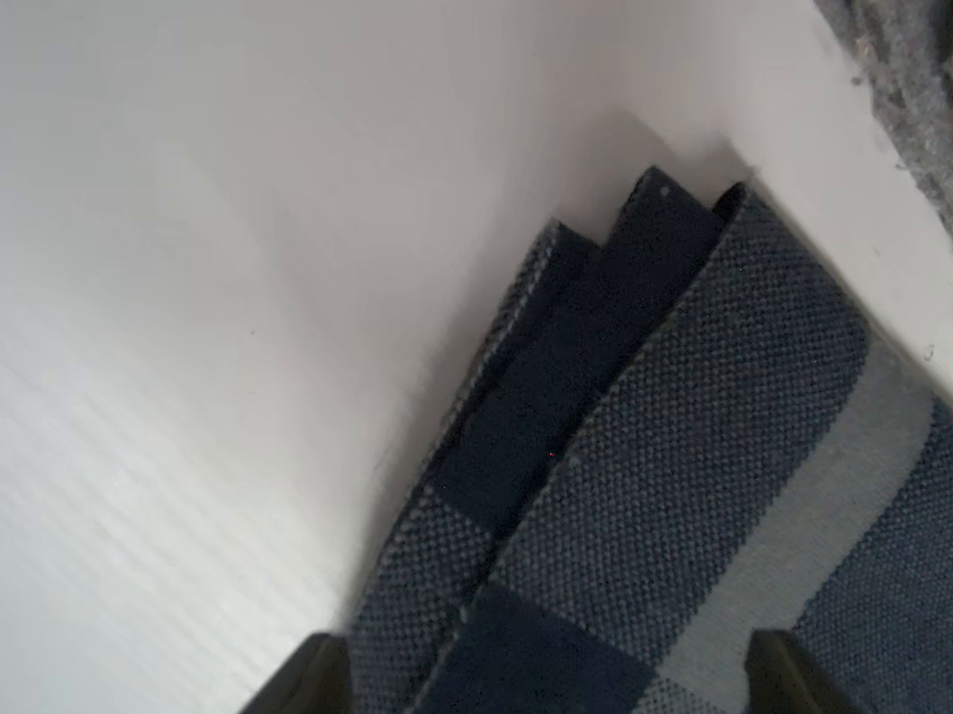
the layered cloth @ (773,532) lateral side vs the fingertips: Right.
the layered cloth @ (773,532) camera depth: 6.3 inches.
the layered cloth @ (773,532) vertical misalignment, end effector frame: 1.3 inches down.
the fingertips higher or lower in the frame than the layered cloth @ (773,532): Lower.
